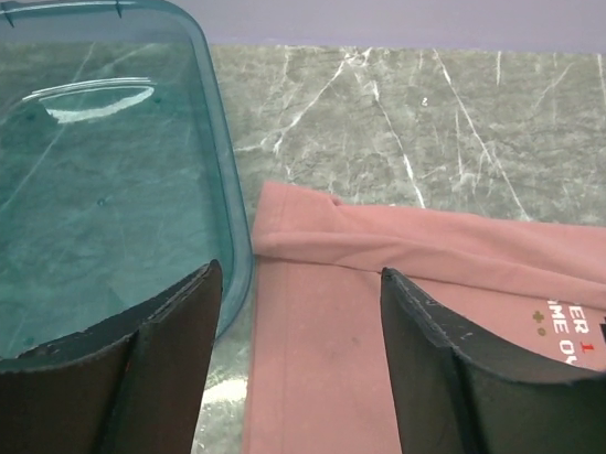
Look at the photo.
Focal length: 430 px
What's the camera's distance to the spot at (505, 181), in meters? 0.469 metres
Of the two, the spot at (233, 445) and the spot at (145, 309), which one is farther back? the spot at (233, 445)
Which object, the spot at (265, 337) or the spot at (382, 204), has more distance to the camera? the spot at (382, 204)
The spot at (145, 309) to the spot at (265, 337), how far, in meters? 0.282 metres
